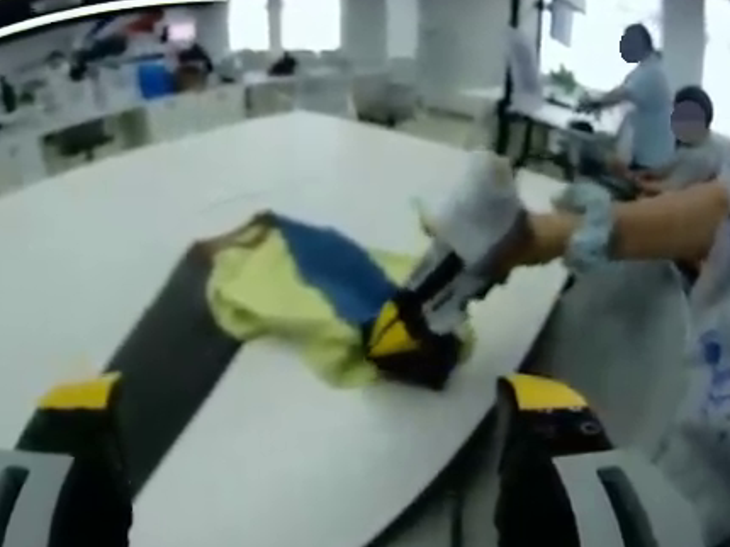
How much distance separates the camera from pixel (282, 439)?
28.8cm
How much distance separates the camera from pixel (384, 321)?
33.7cm
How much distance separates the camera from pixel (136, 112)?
199.4cm
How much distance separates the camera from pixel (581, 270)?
27.0cm
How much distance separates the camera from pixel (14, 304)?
34.3cm
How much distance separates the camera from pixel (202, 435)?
27.6cm
